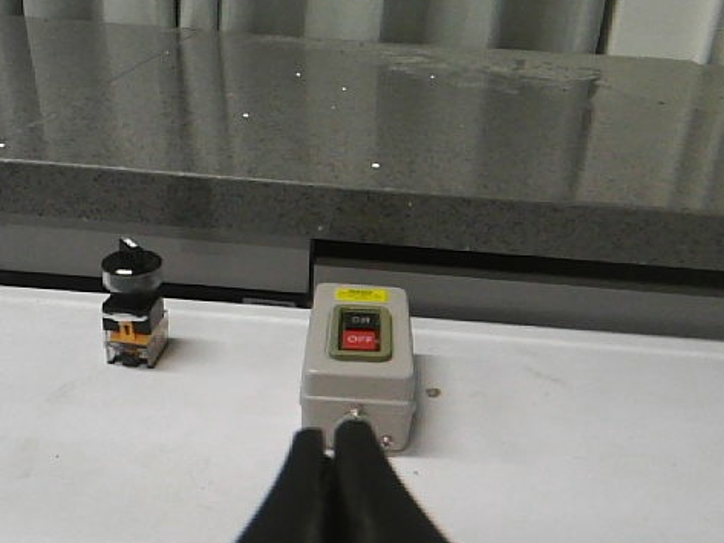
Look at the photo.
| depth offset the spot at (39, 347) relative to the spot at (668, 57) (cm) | -57.8 |
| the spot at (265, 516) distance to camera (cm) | 8.5 |
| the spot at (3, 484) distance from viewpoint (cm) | 35.4 |
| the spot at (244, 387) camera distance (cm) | 44.1 |
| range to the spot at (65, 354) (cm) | 45.9 |
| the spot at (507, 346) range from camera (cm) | 50.6 |
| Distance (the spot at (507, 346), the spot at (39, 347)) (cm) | 30.1 |
